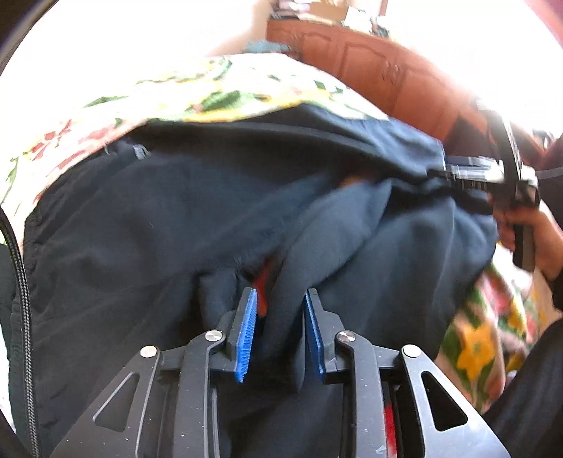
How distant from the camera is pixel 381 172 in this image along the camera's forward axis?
0.642ft

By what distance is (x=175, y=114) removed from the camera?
0.41m

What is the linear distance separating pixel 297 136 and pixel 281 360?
0.18 metres

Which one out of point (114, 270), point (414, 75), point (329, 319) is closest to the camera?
point (329, 319)

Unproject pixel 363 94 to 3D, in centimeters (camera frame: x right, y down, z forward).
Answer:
(44.5, -74.6, 98.2)

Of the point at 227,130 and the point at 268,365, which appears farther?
the point at 227,130

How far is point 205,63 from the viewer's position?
0.69 meters

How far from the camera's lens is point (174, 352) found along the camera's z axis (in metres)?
0.07

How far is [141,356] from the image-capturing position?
0.06 m

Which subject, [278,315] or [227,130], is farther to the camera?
[227,130]

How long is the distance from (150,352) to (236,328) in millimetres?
38

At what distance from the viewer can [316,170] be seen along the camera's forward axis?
0.20 m

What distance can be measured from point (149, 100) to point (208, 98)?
21.9cm

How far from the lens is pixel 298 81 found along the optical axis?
573mm

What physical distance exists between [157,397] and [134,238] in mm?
145

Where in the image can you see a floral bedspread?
(197,92)

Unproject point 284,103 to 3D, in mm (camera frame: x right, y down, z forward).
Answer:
(6, -300, 459)

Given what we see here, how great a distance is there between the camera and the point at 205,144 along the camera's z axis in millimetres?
205
